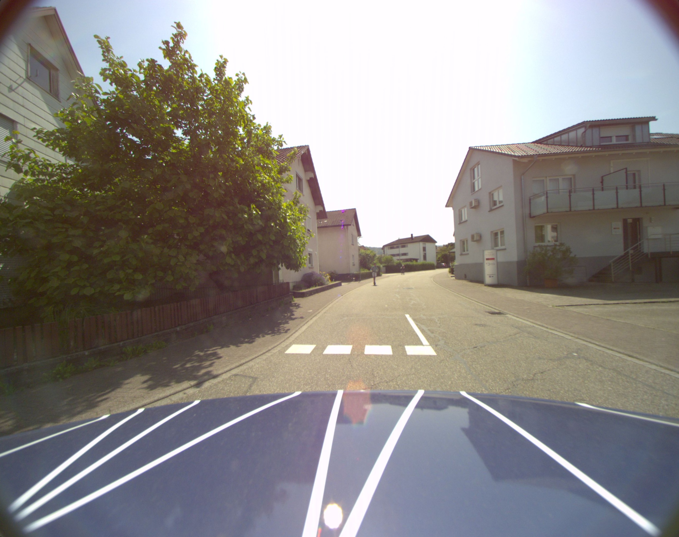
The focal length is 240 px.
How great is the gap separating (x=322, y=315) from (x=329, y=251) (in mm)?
21362

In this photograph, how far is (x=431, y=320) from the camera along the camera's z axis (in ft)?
24.6

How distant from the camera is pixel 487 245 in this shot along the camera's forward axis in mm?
17059

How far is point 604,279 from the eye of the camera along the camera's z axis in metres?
13.7

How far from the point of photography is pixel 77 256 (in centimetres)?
507

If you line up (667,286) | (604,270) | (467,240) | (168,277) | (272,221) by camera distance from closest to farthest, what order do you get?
(168,277) → (272,221) → (667,286) → (604,270) → (467,240)

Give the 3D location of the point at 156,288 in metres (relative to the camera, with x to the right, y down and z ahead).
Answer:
(-4.39, 0.40, 5.67)

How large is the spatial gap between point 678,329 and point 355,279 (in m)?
21.5

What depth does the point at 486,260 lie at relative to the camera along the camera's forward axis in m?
15.1

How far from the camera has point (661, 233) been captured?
13.5 meters

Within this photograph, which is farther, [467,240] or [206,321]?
[467,240]

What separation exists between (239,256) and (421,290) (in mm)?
11833

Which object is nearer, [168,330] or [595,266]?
[168,330]

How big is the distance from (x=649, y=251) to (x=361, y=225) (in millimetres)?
27483

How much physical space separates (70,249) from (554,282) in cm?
1857

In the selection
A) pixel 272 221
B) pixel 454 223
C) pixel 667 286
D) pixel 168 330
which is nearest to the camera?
pixel 168 330

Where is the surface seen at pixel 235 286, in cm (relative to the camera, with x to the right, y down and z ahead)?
(-566, 82, 1280)

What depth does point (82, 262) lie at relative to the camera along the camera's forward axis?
5554mm

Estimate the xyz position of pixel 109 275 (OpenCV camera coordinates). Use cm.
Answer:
(-497, 9, 513)

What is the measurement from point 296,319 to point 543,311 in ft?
26.7

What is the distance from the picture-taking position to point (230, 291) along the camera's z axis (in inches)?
431

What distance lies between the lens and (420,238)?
78.9 metres
